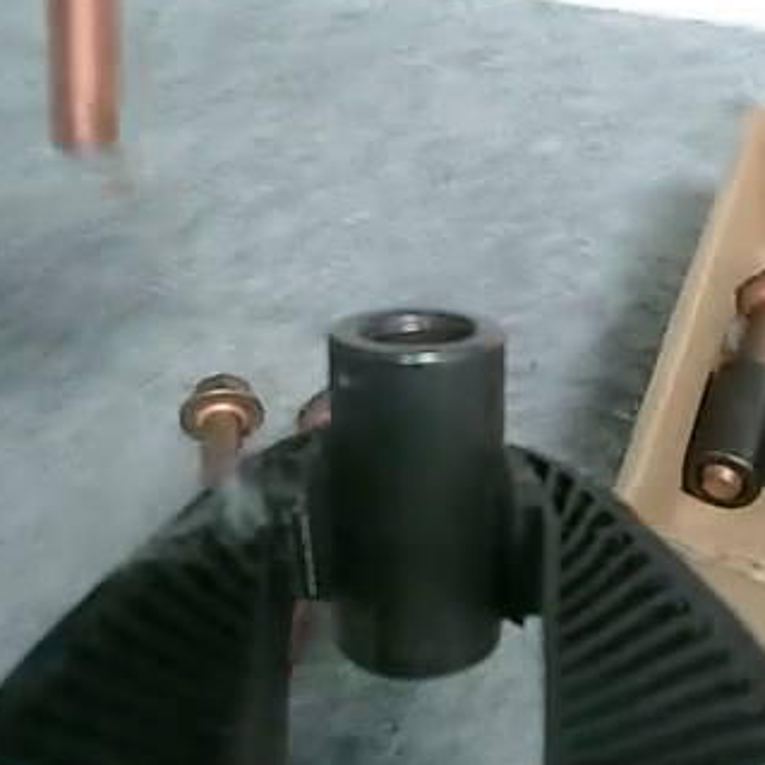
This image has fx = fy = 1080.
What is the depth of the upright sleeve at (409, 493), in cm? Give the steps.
Physical span ≈ 3.9 cm
Opposite edges: (400, 307), (419, 676)
Apparent span = √((419 - 400)² + (676 - 307)²) = 369 px
Distance from the camera = focal length × physical span / apparent span = 1080 × 3.9 / 369 = 11.4 cm
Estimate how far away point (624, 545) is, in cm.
10.7
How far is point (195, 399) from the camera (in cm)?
26.7
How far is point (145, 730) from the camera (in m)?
0.082
